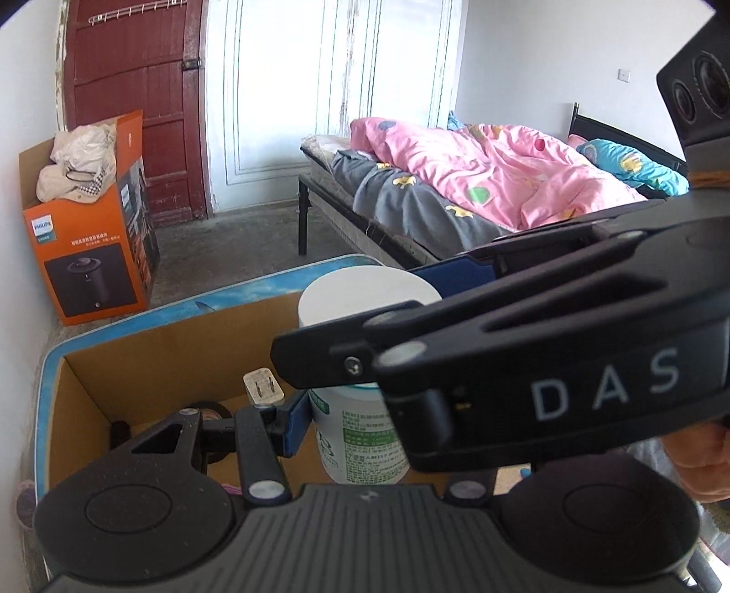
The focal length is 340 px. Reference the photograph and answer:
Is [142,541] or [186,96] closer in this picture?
[142,541]

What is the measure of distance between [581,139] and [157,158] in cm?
255.5

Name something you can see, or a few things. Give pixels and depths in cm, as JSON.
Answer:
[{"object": "white charger plug", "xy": [260, 388], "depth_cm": 28.6}, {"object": "black tape roll", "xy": [209, 407], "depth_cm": 29.8}, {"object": "white jar", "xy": [365, 424], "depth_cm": 11.6}, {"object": "bed", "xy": [479, 183], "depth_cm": 72.9}]

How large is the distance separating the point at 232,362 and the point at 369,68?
205.7 centimetres

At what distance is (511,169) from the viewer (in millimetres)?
938

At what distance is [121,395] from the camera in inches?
10.32

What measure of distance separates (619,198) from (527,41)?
234.7 centimetres

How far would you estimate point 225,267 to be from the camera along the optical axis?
1395 millimetres

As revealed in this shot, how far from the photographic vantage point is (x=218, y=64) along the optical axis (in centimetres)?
130.6

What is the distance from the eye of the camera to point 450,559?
4.2 centimetres

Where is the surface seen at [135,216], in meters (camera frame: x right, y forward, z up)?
(-0.887, 1.049, 0.364)

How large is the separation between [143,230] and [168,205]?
586 mm

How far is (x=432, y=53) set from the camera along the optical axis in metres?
1.771

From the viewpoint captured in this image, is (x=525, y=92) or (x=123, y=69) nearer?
(x=123, y=69)

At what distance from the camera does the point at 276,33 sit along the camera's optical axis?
132.5cm

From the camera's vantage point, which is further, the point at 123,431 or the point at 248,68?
the point at 248,68

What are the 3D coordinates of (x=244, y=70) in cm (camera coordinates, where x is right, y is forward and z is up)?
(-65.6, 139.5, 128.9)

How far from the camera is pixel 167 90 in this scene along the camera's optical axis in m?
1.258
